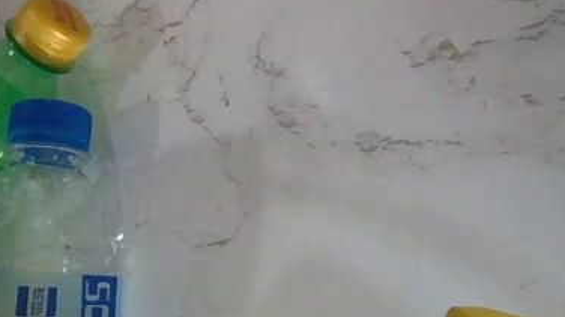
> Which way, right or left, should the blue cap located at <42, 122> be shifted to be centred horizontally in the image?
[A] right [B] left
A
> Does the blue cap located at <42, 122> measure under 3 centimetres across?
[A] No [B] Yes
B
